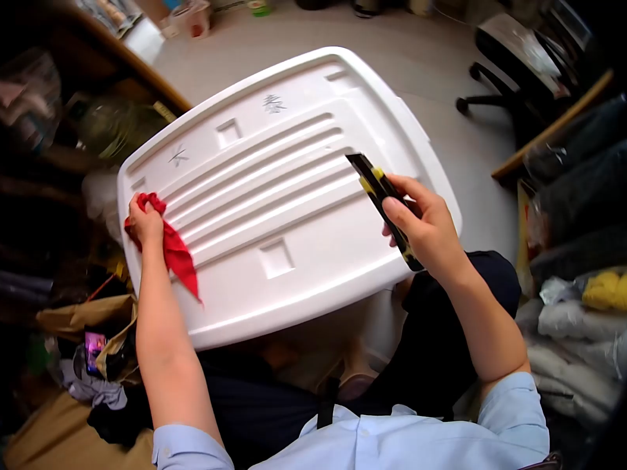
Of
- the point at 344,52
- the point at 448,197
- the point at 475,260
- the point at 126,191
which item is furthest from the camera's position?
the point at 126,191

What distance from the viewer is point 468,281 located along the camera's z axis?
212 mm

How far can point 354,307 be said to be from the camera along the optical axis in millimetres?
830

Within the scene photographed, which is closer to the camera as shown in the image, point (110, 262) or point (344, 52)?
point (344, 52)

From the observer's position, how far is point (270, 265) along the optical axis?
0.409 metres

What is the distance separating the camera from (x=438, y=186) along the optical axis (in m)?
0.366

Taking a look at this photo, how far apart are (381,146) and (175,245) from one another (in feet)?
1.434

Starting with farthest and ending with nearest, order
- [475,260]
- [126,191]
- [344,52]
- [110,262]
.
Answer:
1. [110,262]
2. [126,191]
3. [344,52]
4. [475,260]

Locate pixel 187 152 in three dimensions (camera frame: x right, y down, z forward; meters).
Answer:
(-0.273, -0.186, 0.455)

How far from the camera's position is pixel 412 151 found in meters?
0.393

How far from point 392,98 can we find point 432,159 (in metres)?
0.144

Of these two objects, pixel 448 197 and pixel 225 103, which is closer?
pixel 448 197

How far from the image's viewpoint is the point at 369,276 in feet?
1.205

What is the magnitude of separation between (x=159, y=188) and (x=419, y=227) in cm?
52.4

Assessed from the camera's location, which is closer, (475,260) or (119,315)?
(475,260)

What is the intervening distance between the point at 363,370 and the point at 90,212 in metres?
1.058

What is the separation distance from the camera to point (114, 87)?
0.461 m

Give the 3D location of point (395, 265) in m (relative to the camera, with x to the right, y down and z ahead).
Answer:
(0.132, 0.047, 0.366)

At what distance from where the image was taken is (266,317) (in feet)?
1.206

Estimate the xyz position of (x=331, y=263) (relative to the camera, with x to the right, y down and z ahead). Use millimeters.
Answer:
(31, 48, 398)

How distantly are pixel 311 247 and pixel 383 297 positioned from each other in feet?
1.645

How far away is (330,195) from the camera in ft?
1.326

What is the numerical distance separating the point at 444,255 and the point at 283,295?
276 millimetres
